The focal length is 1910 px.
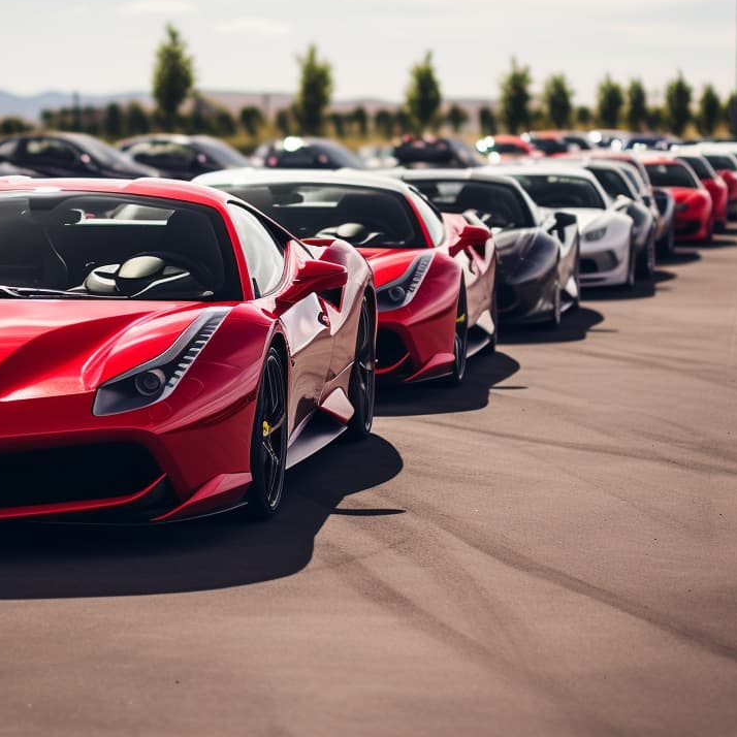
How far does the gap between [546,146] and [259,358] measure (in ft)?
148

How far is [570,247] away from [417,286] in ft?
17.5

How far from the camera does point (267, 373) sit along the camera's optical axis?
691cm

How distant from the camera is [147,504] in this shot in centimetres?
619

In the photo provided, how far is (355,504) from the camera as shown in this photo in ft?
24.0

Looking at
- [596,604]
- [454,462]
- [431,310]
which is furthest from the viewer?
[431,310]

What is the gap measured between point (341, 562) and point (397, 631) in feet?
3.05

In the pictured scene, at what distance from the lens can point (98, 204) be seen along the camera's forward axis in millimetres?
7621

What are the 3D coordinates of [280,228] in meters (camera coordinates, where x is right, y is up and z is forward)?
(-0.39, 0.61, 8.38)

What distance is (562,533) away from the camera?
6838 millimetres

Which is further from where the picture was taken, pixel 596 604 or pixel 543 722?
pixel 596 604

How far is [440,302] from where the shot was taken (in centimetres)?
1067

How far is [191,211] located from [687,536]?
2.32m

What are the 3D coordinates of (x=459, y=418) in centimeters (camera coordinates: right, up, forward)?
(47, -25, 977)

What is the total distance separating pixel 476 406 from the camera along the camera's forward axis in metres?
10.3

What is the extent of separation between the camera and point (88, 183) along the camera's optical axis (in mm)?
7819

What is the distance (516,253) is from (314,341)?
673 centimetres

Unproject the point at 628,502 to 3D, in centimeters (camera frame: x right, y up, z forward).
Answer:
(101, -52, 752)

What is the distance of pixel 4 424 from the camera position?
5926 millimetres

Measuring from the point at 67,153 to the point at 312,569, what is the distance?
1182 inches

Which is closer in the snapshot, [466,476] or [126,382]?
[126,382]

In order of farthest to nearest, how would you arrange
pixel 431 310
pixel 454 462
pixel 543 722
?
pixel 431 310
pixel 454 462
pixel 543 722
